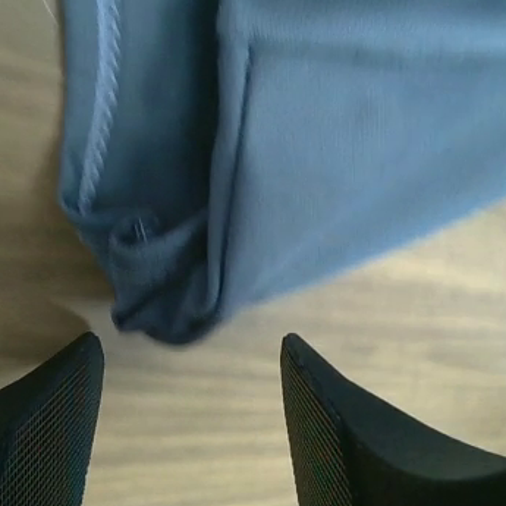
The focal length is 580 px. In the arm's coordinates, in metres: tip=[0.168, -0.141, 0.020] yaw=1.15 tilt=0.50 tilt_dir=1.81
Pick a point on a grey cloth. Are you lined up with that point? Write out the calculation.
Grey cloth: pixel (301, 93)
Going straight down, the gripper lands at: (171, 322)
Error right in the image ≈ 0.022 m
Error up in the image ≈ 0.066 m
Image right, in the arm's axes = (cos(yaw), sin(yaw)) = (cos(1.15), sin(1.15)) = (0.408, 0.913)
Image up, in the arm's axes = (-sin(yaw), cos(yaw)) = (-0.913, 0.408)
Move = error right × image right + error up × image up = 0.022 × (0.408, 0.913) + 0.066 × (-0.913, 0.408) = (-0.051, 0.047) m
New position = tip + move = (0.168, -0.141) + (-0.051, 0.047) = (0.117, -0.094) m
Distance to move = √((-0.051)² + 0.047²) = 0.069 m
Lined up (within 0.02 m)? 0.069 ≥ 0.02, so no
